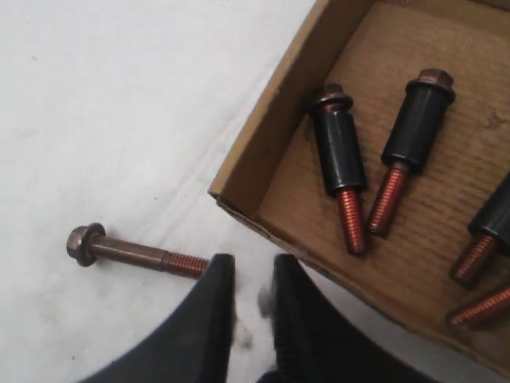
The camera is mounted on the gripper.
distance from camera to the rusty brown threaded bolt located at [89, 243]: 0.177 metres.
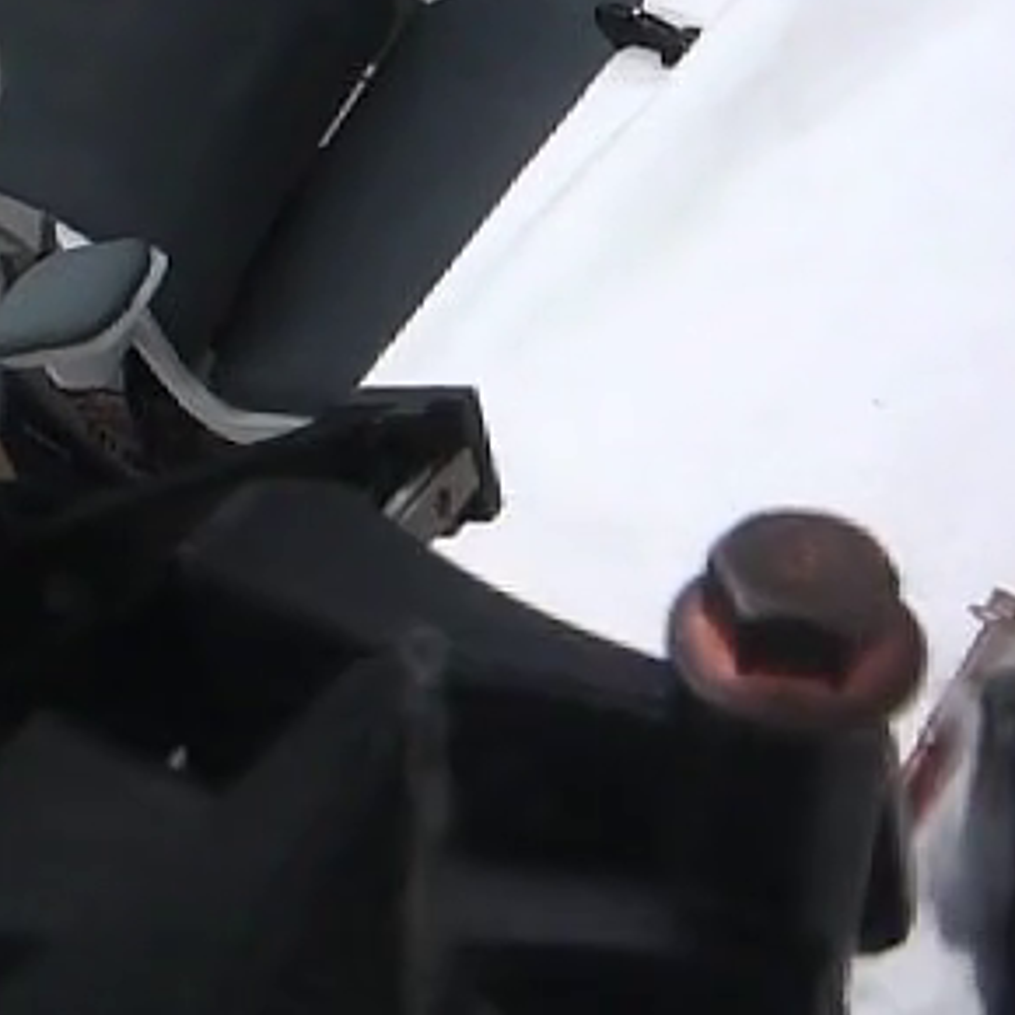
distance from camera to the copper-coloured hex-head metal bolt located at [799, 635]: 0.120 metres.
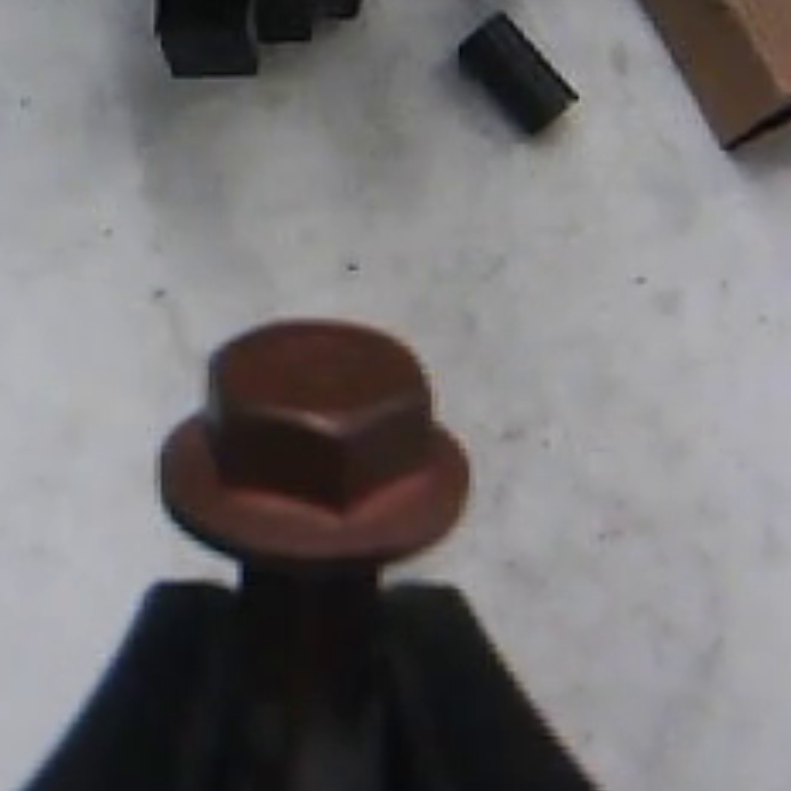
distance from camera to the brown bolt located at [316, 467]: 0.104 metres.
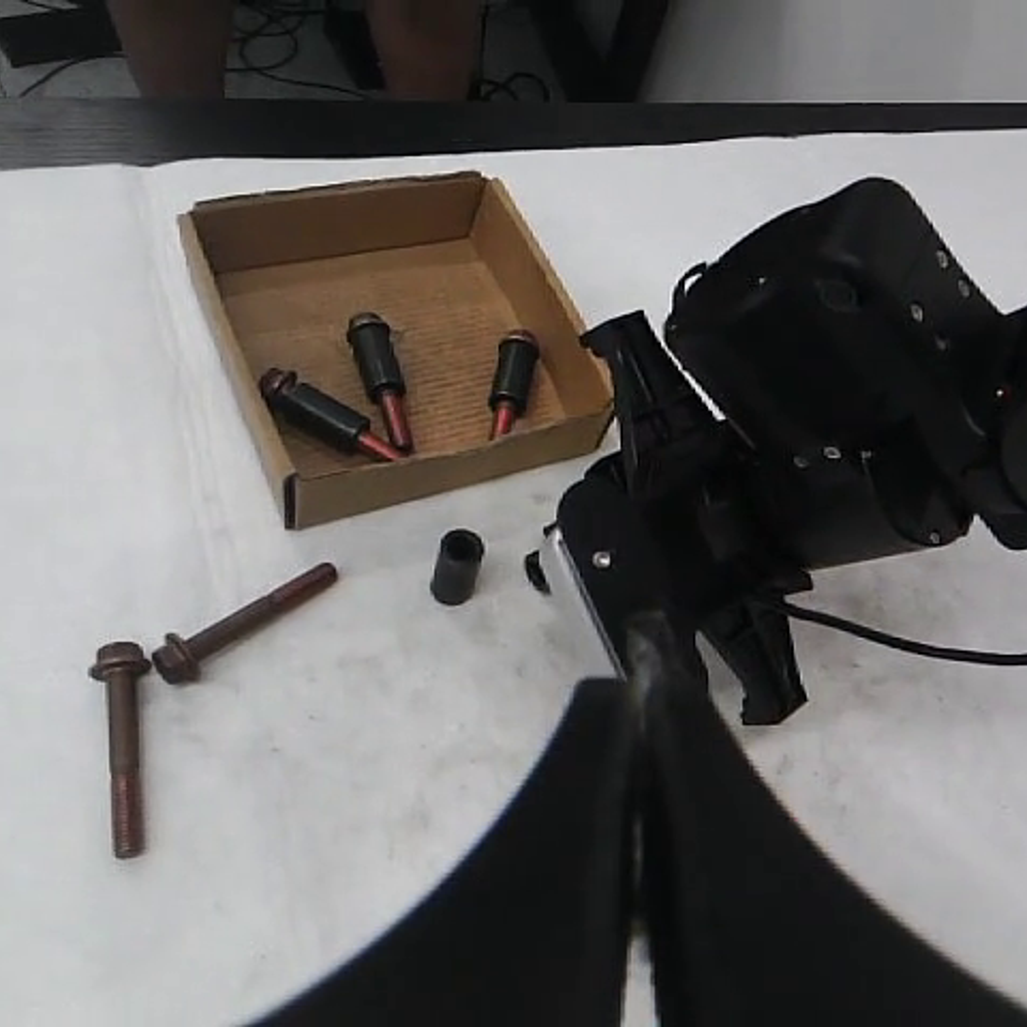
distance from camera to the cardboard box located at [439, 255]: 0.552 metres.
